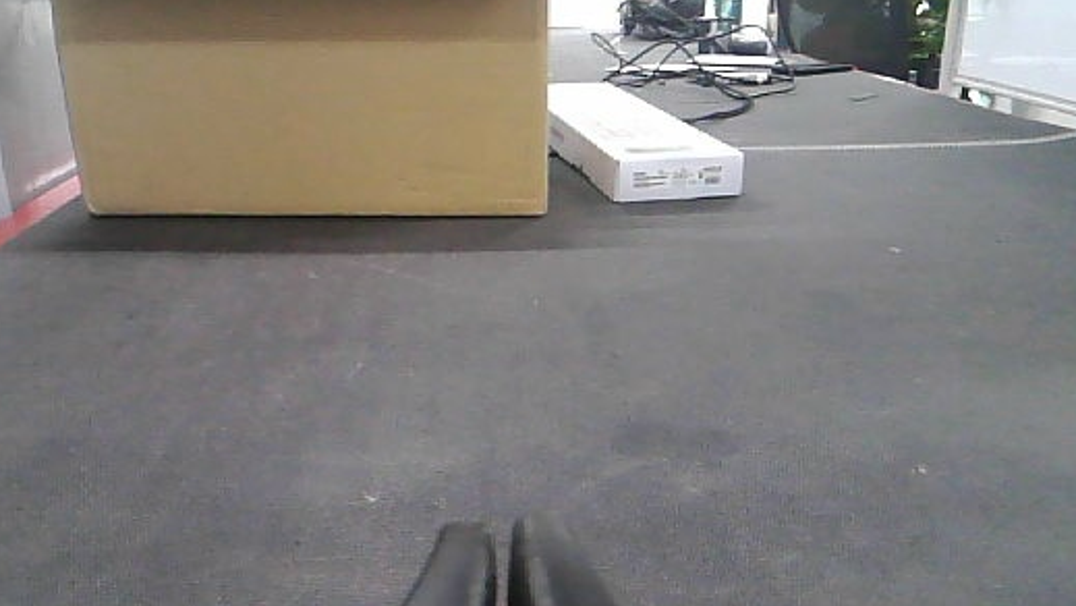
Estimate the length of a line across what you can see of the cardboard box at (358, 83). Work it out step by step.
Actual size: about 44.1 cm
Opposite edges: (65, 83), (546, 83)
Size in pixels = 546 - 65 = 481 px
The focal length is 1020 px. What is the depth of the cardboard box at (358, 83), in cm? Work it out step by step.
Depth = focal length * actual size / size in pixels = 1020 * 44.1 / 481 = 93.5 cm
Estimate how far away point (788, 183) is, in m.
1.13
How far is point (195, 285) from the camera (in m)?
0.81
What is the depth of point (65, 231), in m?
0.96
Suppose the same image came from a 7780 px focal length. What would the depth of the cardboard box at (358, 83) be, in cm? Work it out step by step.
Depth = focal length * actual size / size in pixels = 7780 * 44.1 / 481 = 713.3 cm
